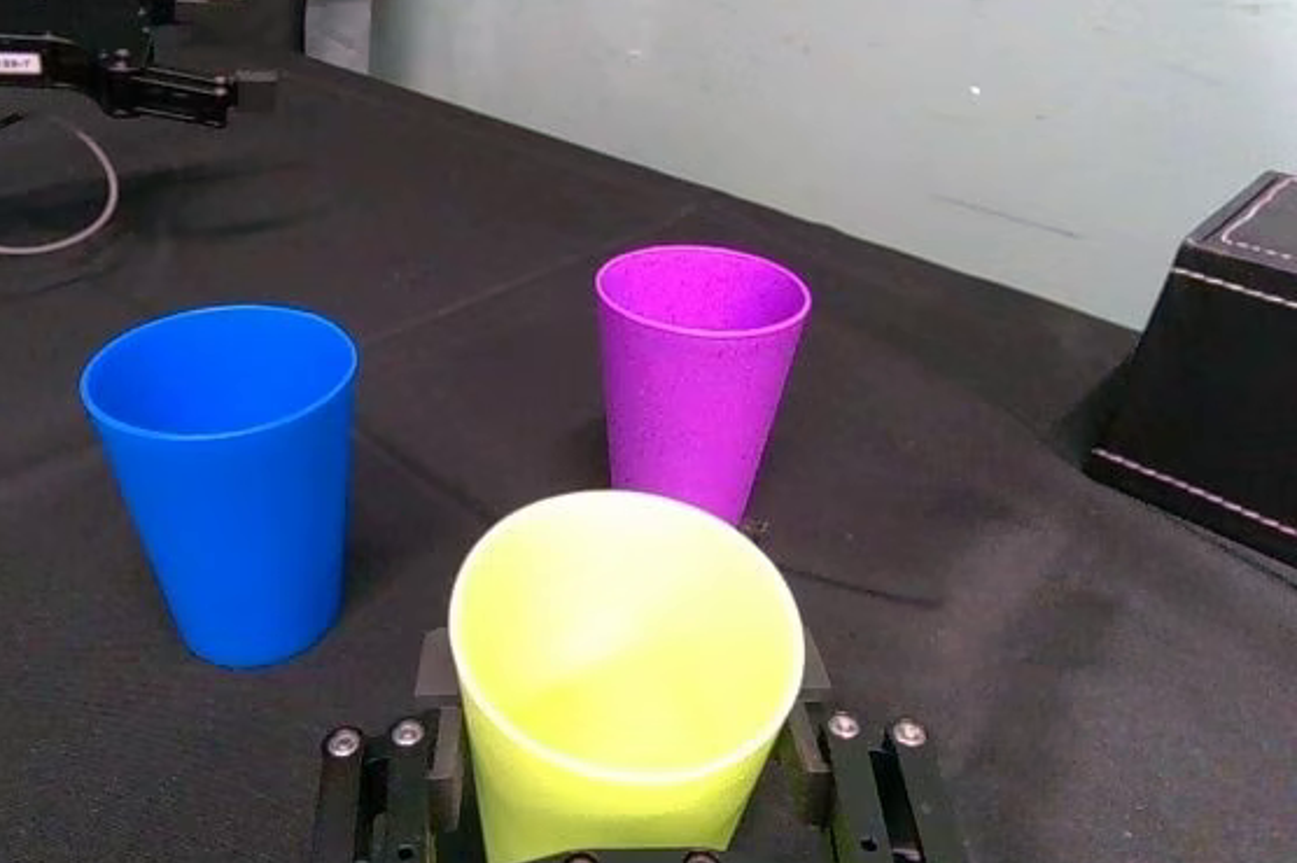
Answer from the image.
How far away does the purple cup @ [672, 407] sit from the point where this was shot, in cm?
Roughly 26.5 cm.

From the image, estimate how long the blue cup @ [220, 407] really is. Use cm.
Around 9.4 cm long.

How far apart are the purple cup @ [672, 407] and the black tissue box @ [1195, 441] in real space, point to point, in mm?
About 193 mm, straight-line.

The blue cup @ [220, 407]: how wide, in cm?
Close to 5.4 cm.

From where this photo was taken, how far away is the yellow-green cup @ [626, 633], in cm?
Estimated at 18.5 cm.

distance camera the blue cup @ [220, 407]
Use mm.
Looks like 255 mm.

